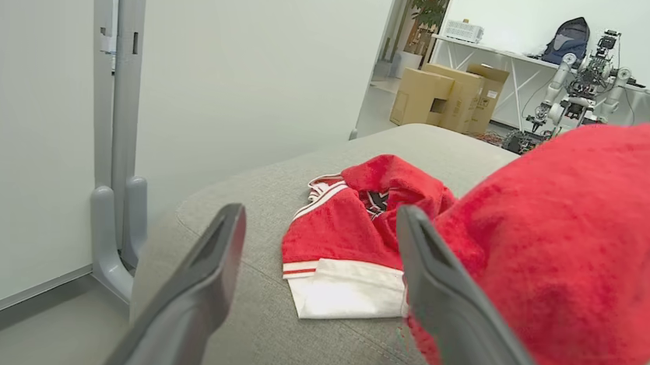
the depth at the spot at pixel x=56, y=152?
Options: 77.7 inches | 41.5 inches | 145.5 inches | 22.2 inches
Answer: 22.2 inches
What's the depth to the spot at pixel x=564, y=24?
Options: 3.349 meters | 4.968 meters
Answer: 3.349 meters
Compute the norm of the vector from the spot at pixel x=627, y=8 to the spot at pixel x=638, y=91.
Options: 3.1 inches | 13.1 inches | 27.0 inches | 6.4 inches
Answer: 27.0 inches
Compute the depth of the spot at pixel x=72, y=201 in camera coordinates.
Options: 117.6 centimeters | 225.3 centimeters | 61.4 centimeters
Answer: 61.4 centimeters
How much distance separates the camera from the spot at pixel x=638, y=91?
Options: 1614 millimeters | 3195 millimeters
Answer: 3195 millimeters
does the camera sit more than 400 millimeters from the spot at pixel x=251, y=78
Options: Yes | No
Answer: Yes
